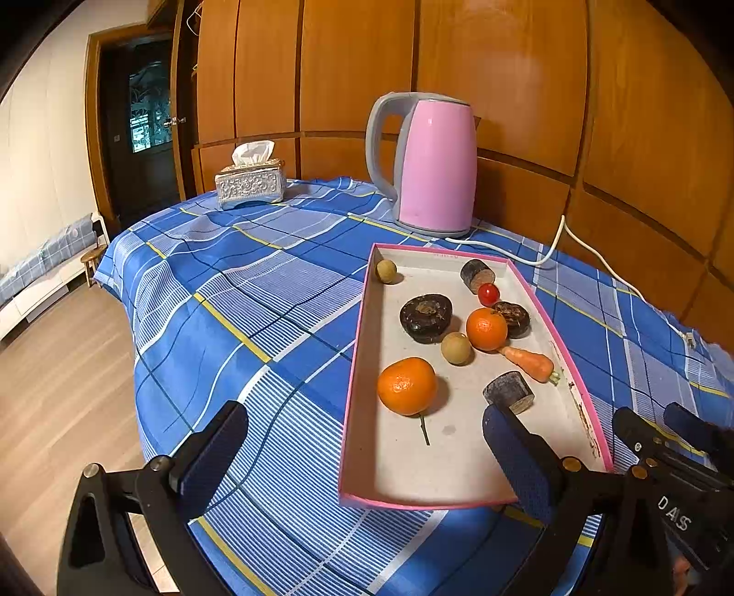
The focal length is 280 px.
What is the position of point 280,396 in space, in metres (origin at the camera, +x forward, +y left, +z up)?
(0.207, 0.066, -0.061)

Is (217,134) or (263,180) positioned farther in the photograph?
(217,134)

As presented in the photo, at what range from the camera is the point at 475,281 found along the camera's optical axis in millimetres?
311

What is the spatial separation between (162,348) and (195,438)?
27.1cm

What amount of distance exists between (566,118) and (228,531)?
29.74 inches

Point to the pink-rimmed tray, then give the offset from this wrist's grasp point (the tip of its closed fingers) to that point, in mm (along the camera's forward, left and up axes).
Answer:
(363,321), offset (113, 1, 32)

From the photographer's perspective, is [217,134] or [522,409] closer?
[522,409]

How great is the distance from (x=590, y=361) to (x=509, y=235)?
0.33 metres

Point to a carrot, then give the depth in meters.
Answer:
[528, 362], 0.219 meters

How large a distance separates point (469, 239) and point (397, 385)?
1.238 ft

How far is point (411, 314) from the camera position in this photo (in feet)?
0.82

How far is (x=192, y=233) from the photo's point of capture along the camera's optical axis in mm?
449

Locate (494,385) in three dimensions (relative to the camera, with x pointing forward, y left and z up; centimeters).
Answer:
(18.6, -9.4, -4.8)

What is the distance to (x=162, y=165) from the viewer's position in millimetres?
2777

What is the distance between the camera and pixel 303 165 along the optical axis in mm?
786

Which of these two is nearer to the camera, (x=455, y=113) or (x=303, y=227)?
(x=455, y=113)

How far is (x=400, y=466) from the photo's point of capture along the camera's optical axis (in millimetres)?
163

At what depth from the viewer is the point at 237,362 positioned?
0.761ft

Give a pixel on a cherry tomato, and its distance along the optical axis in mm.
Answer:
(489, 294), 293 mm

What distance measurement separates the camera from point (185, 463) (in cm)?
6.2
